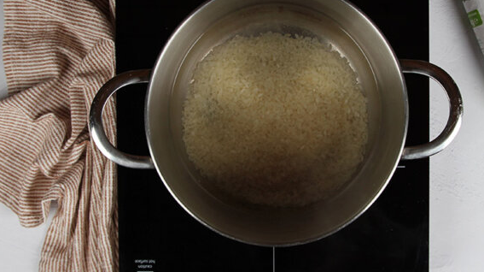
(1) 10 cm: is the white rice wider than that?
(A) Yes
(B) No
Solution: A
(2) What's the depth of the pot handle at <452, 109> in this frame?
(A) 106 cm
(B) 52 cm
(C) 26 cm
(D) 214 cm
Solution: B
